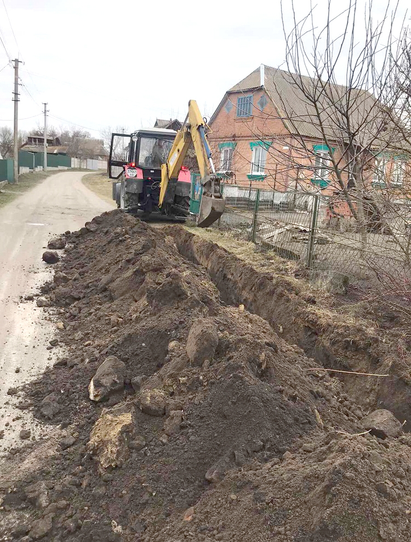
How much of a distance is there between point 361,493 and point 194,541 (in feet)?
3.25

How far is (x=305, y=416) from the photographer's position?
3.32 metres

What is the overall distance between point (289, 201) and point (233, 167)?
15180 millimetres

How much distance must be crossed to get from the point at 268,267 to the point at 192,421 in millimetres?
5121

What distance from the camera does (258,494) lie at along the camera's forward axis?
2572 mm

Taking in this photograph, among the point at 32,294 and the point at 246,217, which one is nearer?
the point at 32,294

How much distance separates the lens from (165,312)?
502 cm

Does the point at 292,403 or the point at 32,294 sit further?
the point at 32,294

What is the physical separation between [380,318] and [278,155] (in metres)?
2.78

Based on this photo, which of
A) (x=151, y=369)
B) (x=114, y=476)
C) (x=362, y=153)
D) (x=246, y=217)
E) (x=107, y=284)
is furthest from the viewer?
(x=246, y=217)

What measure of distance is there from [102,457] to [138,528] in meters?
0.63

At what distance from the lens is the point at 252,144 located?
19.2m

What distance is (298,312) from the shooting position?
20.3 ft

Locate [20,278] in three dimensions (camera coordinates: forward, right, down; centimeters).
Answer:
(759, -337, 14)

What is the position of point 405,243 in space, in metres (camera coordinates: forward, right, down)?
(5.17, 2.48, -0.34)

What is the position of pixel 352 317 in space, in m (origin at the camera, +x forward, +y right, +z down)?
(5.70, 2.01, 0.64)

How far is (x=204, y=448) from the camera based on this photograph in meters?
3.03

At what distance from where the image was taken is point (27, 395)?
411cm

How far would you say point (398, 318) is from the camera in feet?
19.2

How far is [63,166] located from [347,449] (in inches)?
2667

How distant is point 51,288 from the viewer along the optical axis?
709 cm

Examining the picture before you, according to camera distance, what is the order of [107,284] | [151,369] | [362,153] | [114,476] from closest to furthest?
[114,476] → [151,369] → [362,153] → [107,284]

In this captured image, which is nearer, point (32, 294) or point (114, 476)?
point (114, 476)
